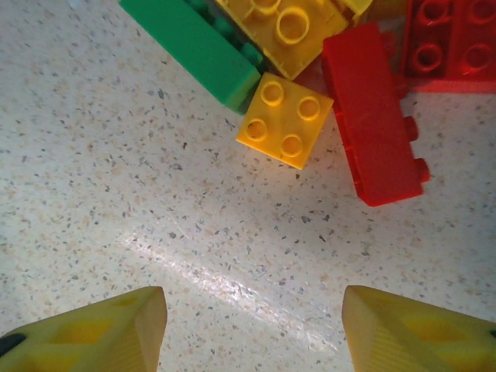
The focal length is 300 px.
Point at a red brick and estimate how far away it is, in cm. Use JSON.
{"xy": [372, 116], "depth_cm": 10.7}
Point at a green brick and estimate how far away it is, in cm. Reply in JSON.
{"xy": [194, 46], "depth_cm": 11.9}
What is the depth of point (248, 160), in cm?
15.0
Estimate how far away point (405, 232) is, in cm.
13.8
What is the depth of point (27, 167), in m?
0.180
